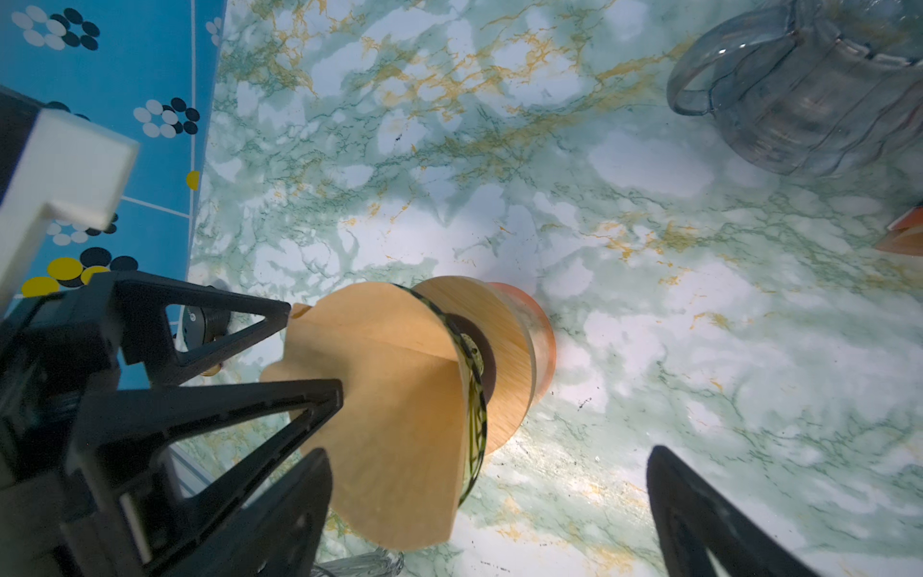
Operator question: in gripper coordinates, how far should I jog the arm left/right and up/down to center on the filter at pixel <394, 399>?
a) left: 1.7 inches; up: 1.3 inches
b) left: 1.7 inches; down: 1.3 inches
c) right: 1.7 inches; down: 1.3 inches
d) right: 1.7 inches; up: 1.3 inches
b) left: 1.7 inches; down: 1.3 inches
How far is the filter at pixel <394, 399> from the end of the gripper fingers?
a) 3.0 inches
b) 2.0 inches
a) 3.0 inches
